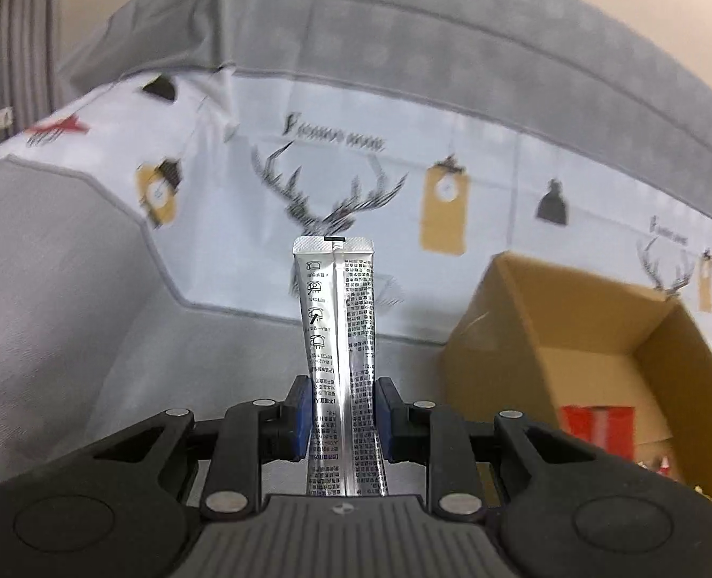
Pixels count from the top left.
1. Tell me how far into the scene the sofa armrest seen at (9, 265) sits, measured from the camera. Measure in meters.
0.173
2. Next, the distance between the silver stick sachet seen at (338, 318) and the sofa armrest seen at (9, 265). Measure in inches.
8.1
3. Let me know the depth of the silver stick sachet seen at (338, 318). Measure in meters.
0.162
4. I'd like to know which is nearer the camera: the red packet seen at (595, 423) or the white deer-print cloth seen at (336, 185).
red packet
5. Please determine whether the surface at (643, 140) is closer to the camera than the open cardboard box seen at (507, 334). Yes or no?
No.
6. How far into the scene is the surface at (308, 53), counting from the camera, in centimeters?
45.5
